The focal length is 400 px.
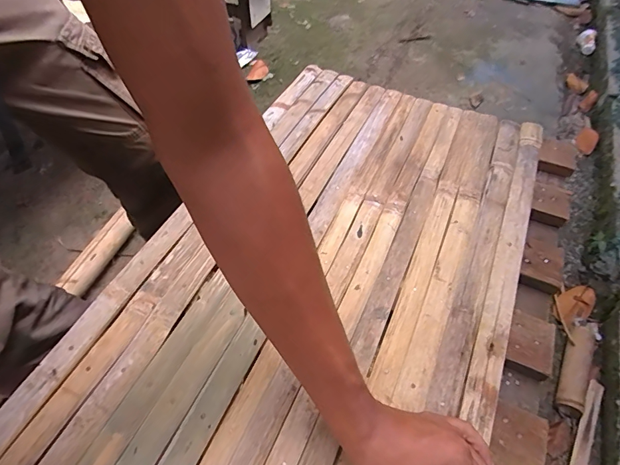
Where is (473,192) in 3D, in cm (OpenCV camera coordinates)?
(22.1, -5.4, 52.9)

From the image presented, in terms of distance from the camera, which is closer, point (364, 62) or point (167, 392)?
point (167, 392)

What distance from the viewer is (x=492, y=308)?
1.421ft

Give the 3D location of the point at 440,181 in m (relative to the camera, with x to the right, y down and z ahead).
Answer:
(0.182, -0.071, 0.545)

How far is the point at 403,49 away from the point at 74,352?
5.214 feet

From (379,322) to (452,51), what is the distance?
1.481 m

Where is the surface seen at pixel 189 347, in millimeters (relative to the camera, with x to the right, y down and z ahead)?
(-122, 117, 420)

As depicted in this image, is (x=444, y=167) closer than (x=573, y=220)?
Yes

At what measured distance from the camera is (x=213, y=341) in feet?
1.389

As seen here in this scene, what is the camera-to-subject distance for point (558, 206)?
0.528 metres

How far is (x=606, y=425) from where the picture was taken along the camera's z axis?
0.748 metres

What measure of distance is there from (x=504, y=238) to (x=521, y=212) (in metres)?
0.053

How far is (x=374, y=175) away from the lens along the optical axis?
1.804 ft

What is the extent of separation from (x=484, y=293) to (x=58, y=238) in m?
1.014

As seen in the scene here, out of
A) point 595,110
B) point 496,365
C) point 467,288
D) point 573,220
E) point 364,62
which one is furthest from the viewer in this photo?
point 364,62

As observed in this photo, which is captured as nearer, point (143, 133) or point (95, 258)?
point (143, 133)

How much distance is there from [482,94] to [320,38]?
2.286 feet

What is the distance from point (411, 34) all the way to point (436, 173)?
53.76 inches

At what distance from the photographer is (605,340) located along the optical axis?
2.744 ft

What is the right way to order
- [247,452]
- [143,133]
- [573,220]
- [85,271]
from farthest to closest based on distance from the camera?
[573,220]
[85,271]
[143,133]
[247,452]

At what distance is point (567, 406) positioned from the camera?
77.5cm

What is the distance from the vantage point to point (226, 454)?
0.362 metres

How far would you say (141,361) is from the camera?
413mm
